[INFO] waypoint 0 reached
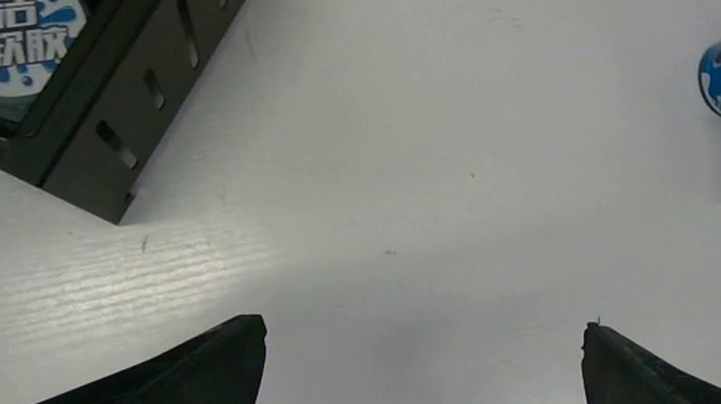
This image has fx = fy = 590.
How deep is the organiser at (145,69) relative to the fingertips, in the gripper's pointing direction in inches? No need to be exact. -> around 5 inches
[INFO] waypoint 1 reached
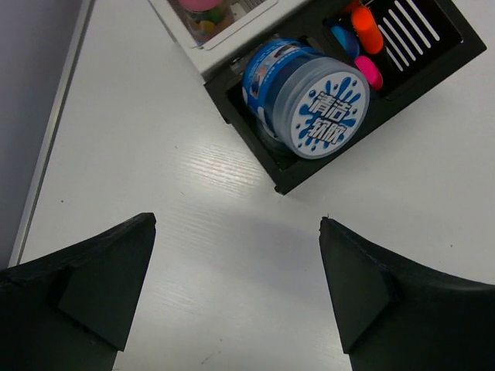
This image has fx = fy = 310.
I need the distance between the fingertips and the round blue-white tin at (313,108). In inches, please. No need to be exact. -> around 3 inches
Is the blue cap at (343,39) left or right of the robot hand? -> right
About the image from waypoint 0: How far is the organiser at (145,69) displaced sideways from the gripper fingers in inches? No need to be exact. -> left: 5 inches
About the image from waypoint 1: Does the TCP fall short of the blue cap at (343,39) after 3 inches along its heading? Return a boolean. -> true
